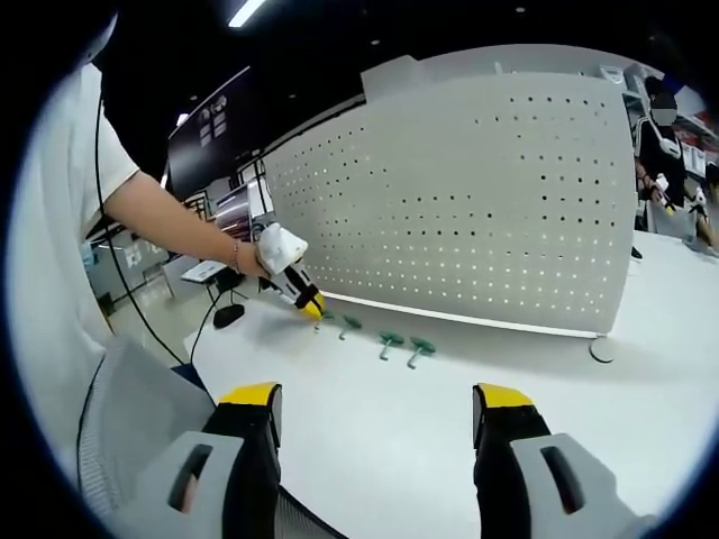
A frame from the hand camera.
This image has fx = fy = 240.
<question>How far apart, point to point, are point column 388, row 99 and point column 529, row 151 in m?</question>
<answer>I get 0.214m.</answer>
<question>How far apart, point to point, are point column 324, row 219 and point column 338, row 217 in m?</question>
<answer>I get 0.043m.</answer>
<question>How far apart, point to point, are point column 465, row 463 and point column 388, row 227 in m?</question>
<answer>I get 0.352m.</answer>
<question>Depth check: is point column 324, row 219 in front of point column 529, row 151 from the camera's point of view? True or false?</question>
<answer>false</answer>
